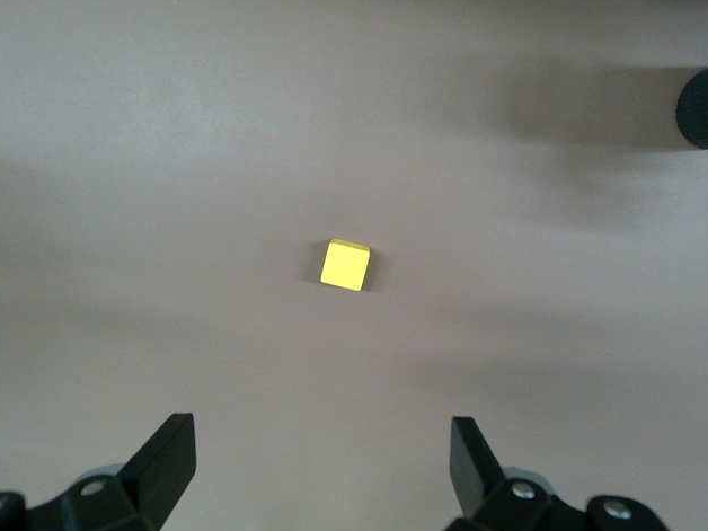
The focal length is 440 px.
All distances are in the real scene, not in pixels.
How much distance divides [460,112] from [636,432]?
1.621ft

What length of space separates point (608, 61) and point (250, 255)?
0.497 metres

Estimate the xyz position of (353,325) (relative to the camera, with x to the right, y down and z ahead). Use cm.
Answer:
(-0.1, 8.0, 58.1)

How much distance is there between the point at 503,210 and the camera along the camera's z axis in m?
0.549

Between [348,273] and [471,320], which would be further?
[471,320]

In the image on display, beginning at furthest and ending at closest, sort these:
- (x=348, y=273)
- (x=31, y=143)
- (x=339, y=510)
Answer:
(x=339, y=510), (x=31, y=143), (x=348, y=273)

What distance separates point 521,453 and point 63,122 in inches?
29.56

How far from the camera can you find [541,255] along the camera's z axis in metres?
0.556

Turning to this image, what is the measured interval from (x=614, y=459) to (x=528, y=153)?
43.9 centimetres

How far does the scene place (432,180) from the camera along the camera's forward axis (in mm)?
546

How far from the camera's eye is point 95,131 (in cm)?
55.1

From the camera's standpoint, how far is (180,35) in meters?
0.528

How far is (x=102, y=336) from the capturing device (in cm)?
59.8

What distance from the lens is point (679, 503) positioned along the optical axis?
60.6cm

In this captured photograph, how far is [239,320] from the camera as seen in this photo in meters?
0.586

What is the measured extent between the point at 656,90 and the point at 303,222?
45.6 centimetres

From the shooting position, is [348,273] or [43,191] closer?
[348,273]

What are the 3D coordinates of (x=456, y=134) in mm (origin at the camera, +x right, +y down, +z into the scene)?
(125, -161, 536)

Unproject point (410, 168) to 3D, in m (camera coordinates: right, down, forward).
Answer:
(0.071, -0.121, 0.545)

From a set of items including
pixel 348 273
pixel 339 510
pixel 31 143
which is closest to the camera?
pixel 348 273

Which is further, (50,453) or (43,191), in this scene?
(50,453)

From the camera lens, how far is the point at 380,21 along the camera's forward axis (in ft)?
1.697

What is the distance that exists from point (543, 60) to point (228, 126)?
0.391 meters
